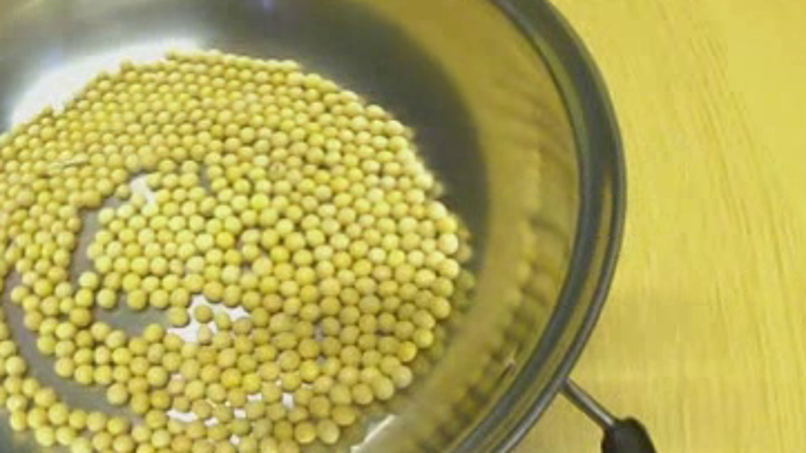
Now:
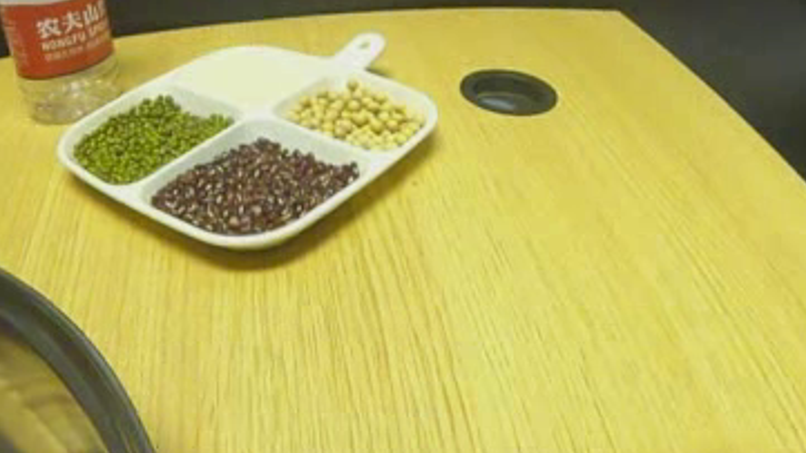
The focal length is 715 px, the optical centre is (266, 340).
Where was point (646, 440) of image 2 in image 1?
out of view
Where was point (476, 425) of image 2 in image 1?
[727, 60]
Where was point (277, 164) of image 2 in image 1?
out of view
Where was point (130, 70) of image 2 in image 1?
out of view
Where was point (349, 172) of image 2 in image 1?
out of view
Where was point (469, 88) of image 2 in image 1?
out of view
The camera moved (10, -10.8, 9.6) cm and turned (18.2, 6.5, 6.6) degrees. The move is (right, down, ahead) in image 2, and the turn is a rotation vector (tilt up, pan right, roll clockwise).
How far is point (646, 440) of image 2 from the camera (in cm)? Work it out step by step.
Match in image 1: out of view, so can't triangulate
Depth: about 20.4 cm
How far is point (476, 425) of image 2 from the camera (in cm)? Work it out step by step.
Match in image 1: (727, 60)
Lens distortion: too large to triangulate
Depth: about 21.8 cm
